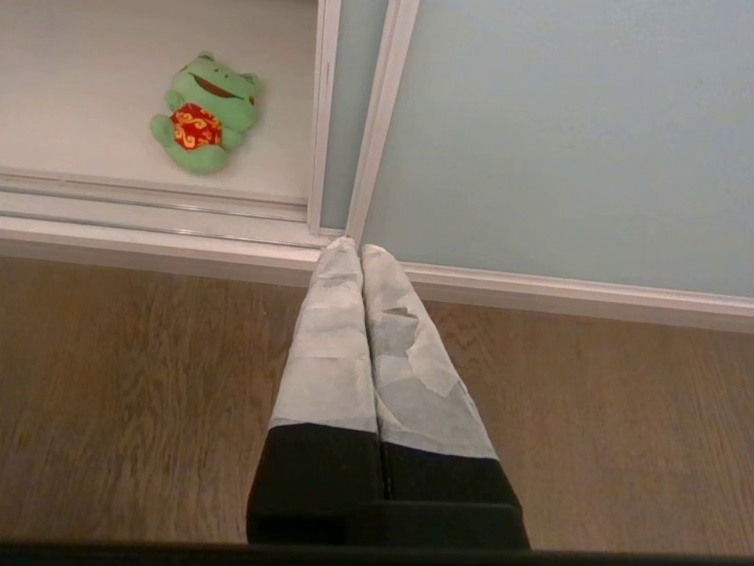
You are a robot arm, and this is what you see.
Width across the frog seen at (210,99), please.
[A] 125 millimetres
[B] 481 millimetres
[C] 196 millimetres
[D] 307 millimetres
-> A
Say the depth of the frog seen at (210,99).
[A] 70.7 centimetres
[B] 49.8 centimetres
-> A
